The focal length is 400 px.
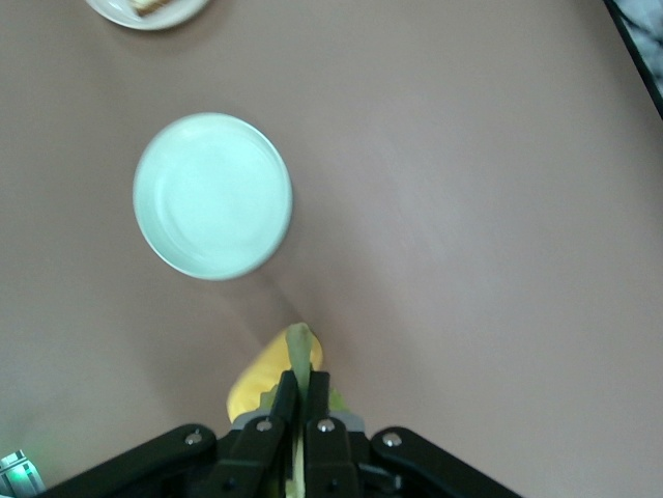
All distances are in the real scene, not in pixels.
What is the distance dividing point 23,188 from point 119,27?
0.254m

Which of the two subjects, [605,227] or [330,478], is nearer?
[330,478]

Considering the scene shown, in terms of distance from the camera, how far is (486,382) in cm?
48.4

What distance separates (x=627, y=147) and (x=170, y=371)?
624 mm

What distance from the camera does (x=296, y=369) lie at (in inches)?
6.14

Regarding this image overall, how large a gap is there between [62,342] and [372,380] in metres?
0.428

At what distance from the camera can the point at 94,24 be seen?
51.9cm

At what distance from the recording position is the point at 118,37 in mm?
517

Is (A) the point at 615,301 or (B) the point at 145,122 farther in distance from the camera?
(B) the point at 145,122

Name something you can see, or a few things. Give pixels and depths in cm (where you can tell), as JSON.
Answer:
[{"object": "green plate", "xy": [211, 198], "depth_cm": 50.5}, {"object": "yellow bottle", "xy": [270, 382]}]

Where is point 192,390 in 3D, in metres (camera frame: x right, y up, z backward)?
(-0.189, -0.186, -0.531)

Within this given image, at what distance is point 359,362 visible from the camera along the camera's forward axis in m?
0.502

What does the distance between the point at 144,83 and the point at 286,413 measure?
1.720ft

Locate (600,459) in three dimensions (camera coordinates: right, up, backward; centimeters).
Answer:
(31.7, -24.8, -47.3)

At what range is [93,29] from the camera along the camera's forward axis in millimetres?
520

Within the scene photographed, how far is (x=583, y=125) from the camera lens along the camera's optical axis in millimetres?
456

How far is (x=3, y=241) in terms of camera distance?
0.553 m

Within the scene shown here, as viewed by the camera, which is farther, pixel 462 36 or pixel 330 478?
pixel 462 36
